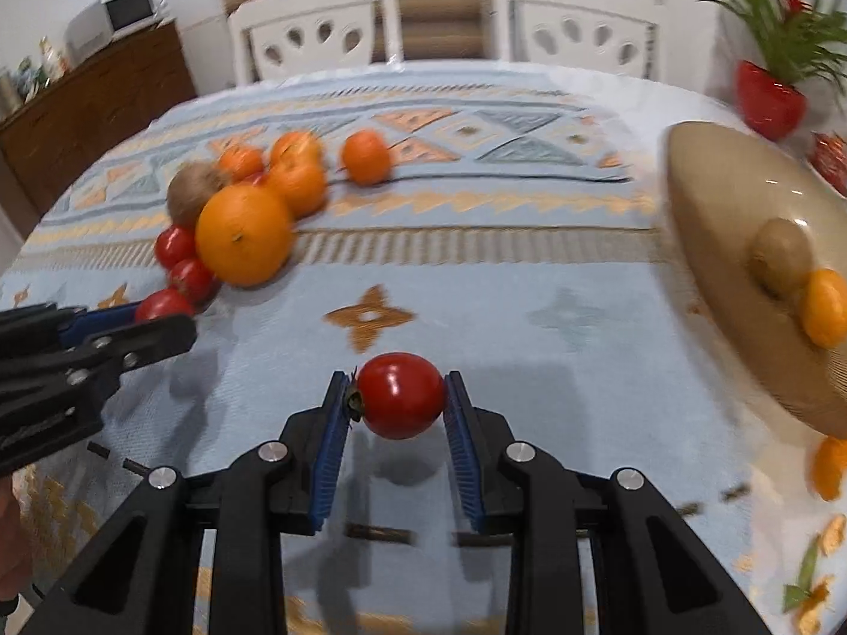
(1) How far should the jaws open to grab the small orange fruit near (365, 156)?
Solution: Approx. 1.3 in
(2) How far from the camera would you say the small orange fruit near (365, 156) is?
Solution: Approx. 9.5 in
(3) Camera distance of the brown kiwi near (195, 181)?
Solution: Approx. 8.4 in
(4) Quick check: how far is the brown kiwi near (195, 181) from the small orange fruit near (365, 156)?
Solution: Approx. 4.6 in
